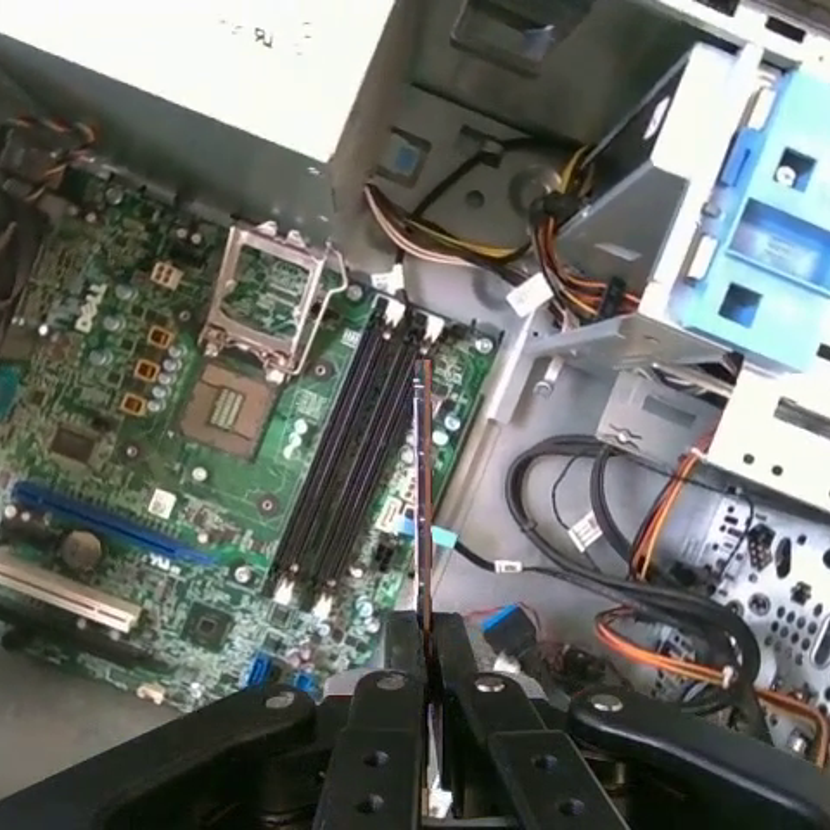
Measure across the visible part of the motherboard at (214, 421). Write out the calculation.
Physical size ≈ 24.8 cm
Edges: (118, 686), (282, 238)
Size in pixels = √((282 − 118)² + (686 − 238)²) = 477 px
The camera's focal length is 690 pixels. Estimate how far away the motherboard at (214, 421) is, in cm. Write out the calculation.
Depth = focal length × physical size ÷ size in pixels = 690 × 24.8 ÷ 477 = 35.9 cm
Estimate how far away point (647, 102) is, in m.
0.245
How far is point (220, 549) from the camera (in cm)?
35.9
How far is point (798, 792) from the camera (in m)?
0.084
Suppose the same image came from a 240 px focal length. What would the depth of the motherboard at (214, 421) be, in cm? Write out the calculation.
Depth = focal length × physical size ÷ size in pixels = 240 × 24.8 ÷ 477 = 12.5 cm
